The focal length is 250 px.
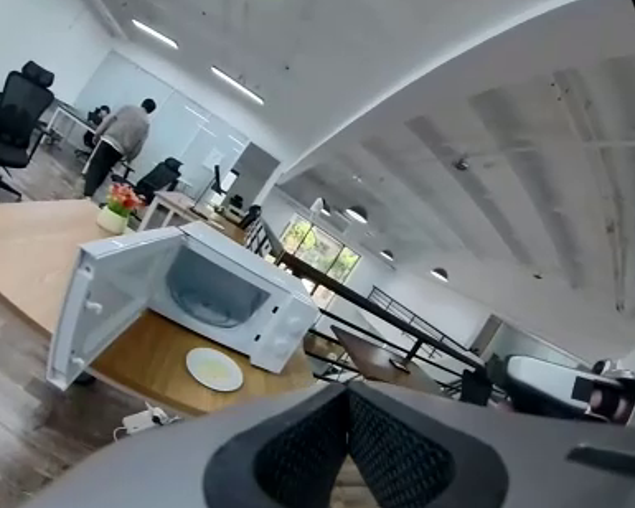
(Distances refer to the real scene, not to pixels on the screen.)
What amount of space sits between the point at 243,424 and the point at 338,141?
2.606 meters

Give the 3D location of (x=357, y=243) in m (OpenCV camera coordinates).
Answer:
(1.051, -0.287, 6.546)

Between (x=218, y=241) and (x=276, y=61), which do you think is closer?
(x=218, y=241)

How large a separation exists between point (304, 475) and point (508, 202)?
4.613 m

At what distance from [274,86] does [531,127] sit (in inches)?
173.12

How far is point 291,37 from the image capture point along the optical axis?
2964mm

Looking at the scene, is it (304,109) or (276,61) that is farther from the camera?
(304,109)

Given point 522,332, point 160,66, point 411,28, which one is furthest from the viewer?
point 522,332

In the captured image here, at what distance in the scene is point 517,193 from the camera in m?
3.069

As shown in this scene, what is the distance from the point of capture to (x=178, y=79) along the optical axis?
4469 mm

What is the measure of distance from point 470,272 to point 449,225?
1.666 metres

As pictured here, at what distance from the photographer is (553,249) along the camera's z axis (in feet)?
11.141

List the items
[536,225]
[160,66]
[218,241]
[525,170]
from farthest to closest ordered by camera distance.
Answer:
1. [160,66]
2. [536,225]
3. [525,170]
4. [218,241]

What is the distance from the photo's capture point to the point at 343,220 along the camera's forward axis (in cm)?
645.1

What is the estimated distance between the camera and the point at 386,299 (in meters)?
6.329

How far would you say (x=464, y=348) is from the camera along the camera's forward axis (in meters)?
5.459

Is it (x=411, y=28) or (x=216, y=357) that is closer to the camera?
(x=216, y=357)

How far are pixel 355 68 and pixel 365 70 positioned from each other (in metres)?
0.157

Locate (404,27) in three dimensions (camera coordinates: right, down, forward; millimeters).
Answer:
(850, -2357, 1942)

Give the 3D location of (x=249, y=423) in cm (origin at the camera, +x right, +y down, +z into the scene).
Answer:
(-2.3, 5.6, 7.3)

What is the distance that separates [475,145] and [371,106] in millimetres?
2290

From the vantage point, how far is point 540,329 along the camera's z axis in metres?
4.859

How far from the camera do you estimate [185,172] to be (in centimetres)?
485.7
